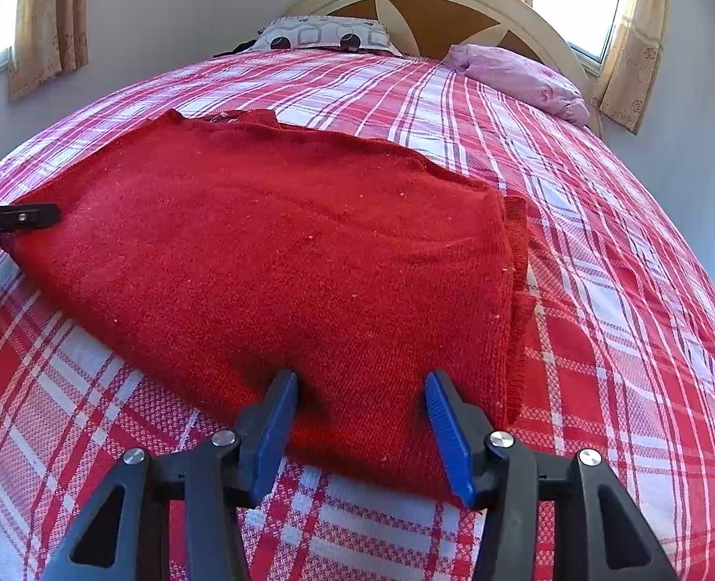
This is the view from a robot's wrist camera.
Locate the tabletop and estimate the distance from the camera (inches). Not visible.
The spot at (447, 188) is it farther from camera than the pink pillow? No.
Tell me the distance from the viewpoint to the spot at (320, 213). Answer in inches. 7.0 in.
